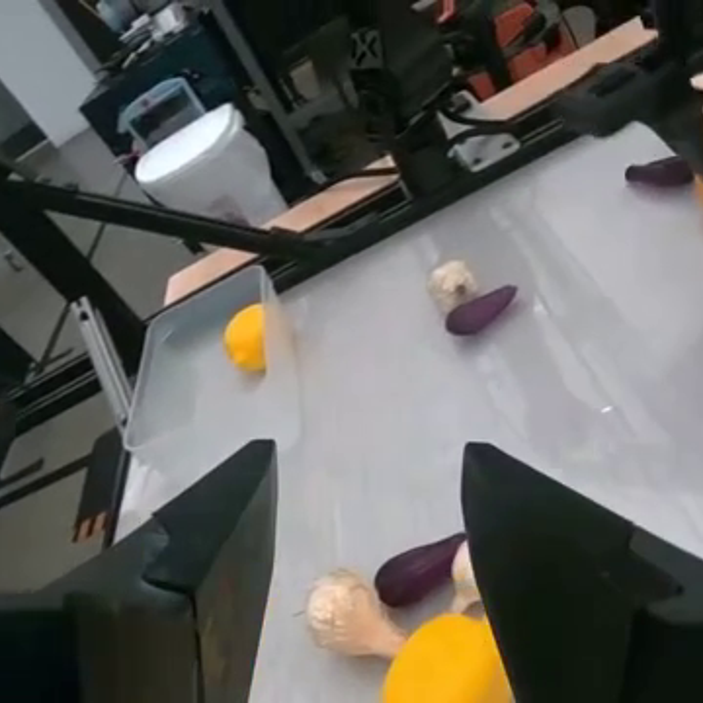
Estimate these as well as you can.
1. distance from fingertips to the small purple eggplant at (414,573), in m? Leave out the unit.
0.249
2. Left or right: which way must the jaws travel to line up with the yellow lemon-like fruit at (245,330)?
left
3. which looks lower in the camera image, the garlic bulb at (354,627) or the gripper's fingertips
the garlic bulb at (354,627)
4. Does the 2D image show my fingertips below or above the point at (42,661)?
above
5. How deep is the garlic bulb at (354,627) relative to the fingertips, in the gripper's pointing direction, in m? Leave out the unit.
0.153
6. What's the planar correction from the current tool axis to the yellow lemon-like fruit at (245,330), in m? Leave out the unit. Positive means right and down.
[-0.069, 0.113]
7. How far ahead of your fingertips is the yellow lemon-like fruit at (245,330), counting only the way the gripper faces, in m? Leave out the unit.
0.413
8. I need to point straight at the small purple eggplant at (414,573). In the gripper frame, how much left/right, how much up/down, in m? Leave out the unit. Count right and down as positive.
[0.043, 0.170]
